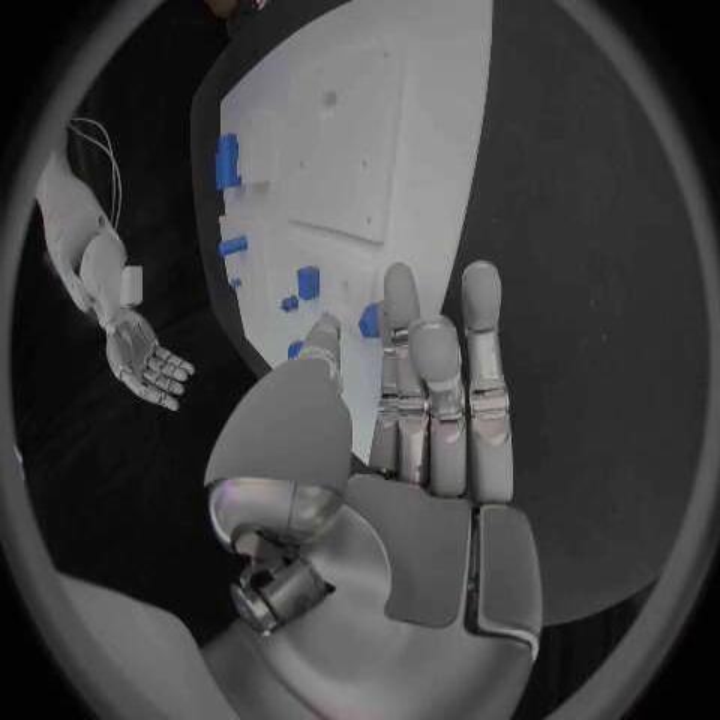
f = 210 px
What depth would a depth sensor at the camera report for pixel (374, 173), in m? No need to be exact. -> around 0.11 metres
Distance of pixel (518, 254) from the lens, in m? No need to be exact. -> around 0.09 metres
What's the depth of pixel (206, 240) in this frame, in m? No need to be exact. -> around 0.44 metres
Can you tell how far pixel (251, 194) is from the camera, in m? No need to be exact. -> around 0.21 metres
For this image, determine the depth of pixel (468, 192). Answer in m. No need to be exact. -> around 0.09 metres
Check whether the distance from the camera to pixel (461, 453) exceeds 0.04 metres. -> yes
I want to know how far pixel (516, 186) is from the camera. Answer in m. No need to be exact. -> around 0.07 metres
What is the direct line distance between pixel (206, 240) and pixel (461, 453), in m? No need to be exact. -> around 0.69 metres
